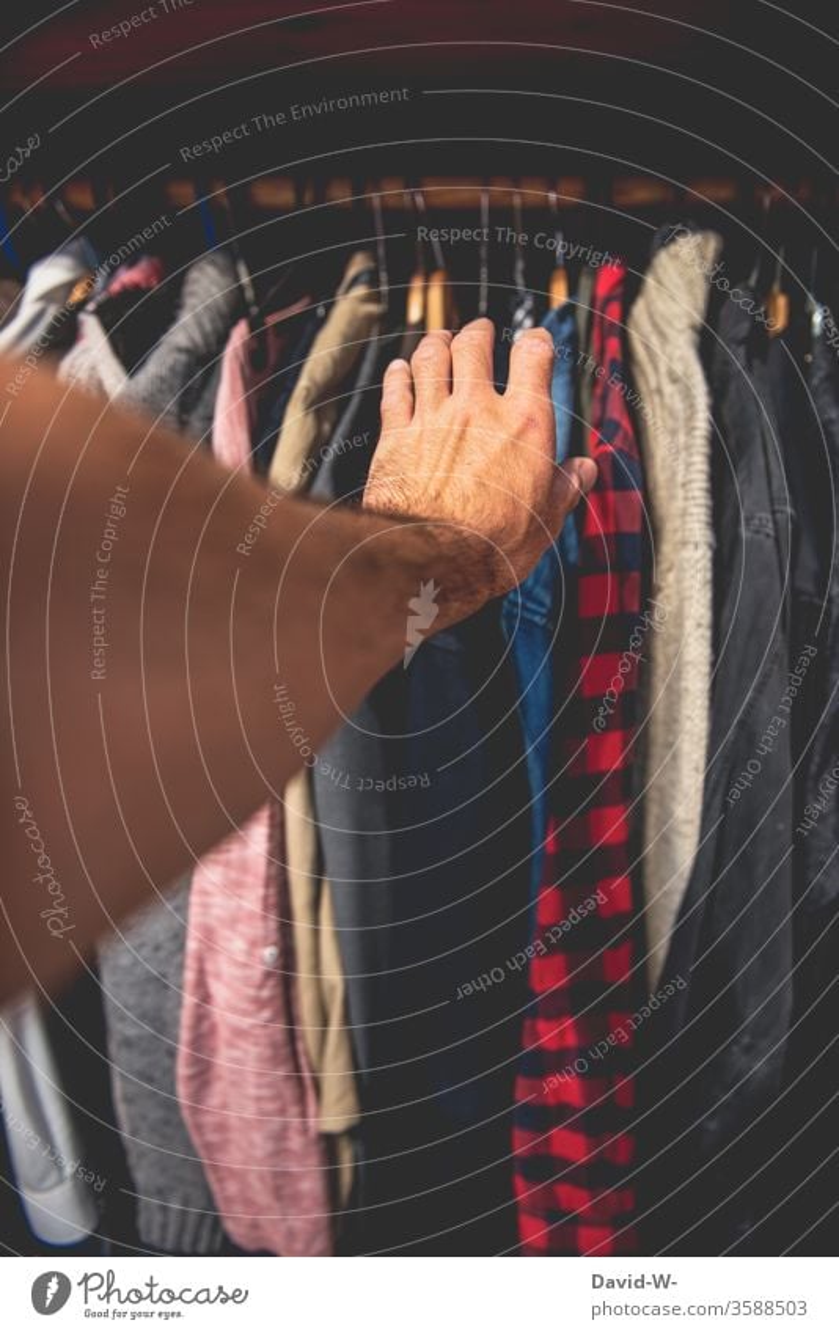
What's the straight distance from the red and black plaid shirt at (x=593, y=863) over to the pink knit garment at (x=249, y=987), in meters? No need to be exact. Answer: 0.25 m
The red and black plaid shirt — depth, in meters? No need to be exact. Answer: 0.73 m
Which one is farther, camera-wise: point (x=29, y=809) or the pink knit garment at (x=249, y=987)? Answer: the pink knit garment at (x=249, y=987)
